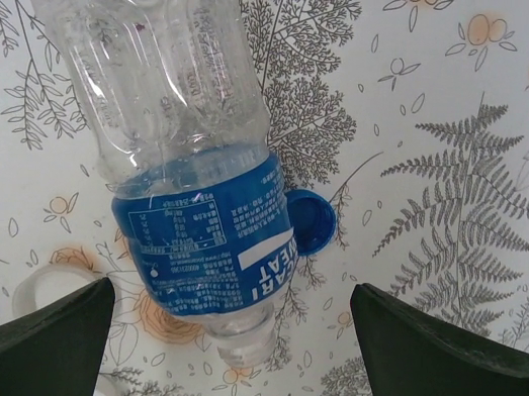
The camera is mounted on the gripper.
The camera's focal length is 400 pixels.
If the white cap located at column 42, row 293 slides left in the image, does the sideways gap between it and the blue-labelled bottle located at column 199, row 253 get smaller? Answer: no
Suppose a gust pushed the blue-labelled bottle located at column 199, row 253 leftward in the camera's view. Would that bring it nearer to the white cap located at column 42, row 293 side to side? Answer: yes
